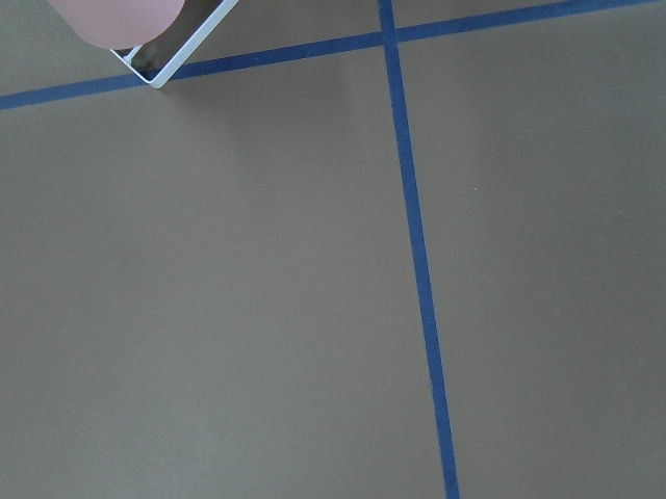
Prompt: Estimate the camera's range to the spot at x=153, y=396. I need it in meters.
Response: 0.365 metres

Prompt: what's the real distance the spot at x=69, y=449 to the spot at x=364, y=333
I need it in meters.
Response: 0.244 metres

Prompt: Under 0.8 metres from the camera, the spot at x=69, y=449? Yes or no?
Response: Yes

Prompt: At what distance from the camera does the spot at x=370, y=401 appear, in meters?
Response: 0.358 metres

Prompt: Depth estimate for the spot at x=555, y=349, please. I need it in meters.
Response: 0.350 metres

Prompt: What is the depth value of the spot at x=186, y=309, in meters?
Response: 0.359 metres

Prompt: Along the viewing direction, how far away is the spot at x=114, y=471, in meters?
Response: 0.370 metres

Prompt: what depth is the spot at x=364, y=333 at
I need it in meters.
Response: 0.355 metres

